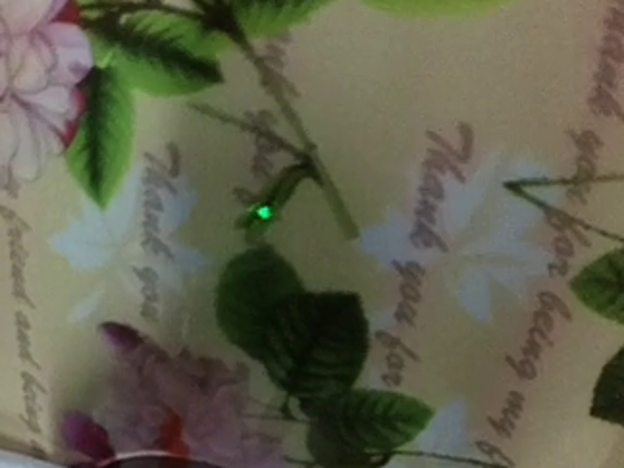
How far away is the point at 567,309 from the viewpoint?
0.08 meters

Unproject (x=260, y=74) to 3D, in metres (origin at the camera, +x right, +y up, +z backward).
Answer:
(-0.006, 0.019, -0.076)

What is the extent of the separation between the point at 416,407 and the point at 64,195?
56 millimetres

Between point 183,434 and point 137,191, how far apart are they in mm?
38

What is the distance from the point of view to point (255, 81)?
3.02 inches

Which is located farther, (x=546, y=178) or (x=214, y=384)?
(x=214, y=384)

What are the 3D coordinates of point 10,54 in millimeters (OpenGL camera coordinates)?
(-41, 26, -84)

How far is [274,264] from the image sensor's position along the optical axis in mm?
83

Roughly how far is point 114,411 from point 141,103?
49 millimetres

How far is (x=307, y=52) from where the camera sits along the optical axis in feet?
0.24

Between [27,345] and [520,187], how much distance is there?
7.8cm

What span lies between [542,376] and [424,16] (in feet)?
0.15

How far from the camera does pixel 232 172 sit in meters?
0.08

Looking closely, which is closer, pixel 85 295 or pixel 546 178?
pixel 546 178

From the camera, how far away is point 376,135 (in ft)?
0.25

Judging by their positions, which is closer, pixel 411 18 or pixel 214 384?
pixel 411 18

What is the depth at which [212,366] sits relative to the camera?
3.58 inches

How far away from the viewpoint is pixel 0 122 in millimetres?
87

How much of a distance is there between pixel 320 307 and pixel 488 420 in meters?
0.03

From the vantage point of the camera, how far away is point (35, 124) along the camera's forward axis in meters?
0.09

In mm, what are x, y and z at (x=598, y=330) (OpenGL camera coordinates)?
(35, -11, -76)
